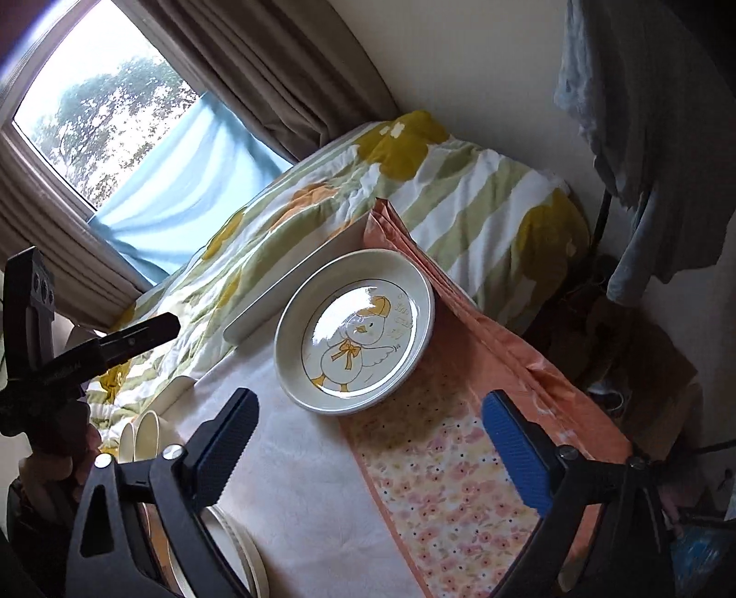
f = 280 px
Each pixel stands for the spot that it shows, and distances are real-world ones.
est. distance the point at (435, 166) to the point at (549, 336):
0.532 m
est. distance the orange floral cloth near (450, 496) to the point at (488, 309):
0.370 m
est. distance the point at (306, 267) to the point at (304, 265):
0.004 m
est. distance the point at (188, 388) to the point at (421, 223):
0.548 m
